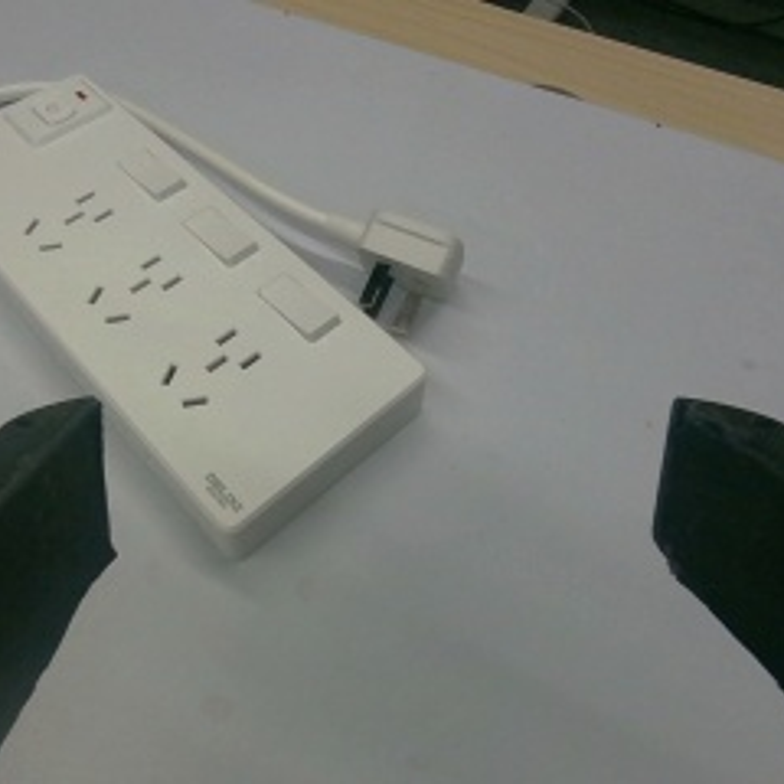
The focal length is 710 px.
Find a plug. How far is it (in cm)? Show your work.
Pixel: (409, 253)
Edge pixels: (360, 252), (445, 294)
Apparent span = √((445 − 360)² + (294 − 252)²) = 95 px
Real span ≈ 3.5 cm
Depth = focal length × real span / apparent span = 710 × 3.5 / 95 = 26.2 cm
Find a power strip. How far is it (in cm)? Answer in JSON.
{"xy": [256, 383], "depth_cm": 22.9}
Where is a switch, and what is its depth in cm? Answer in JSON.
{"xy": [315, 318], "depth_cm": 24.1}
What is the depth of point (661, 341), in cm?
27.0
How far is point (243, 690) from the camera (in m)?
0.204
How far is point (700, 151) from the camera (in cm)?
32.2
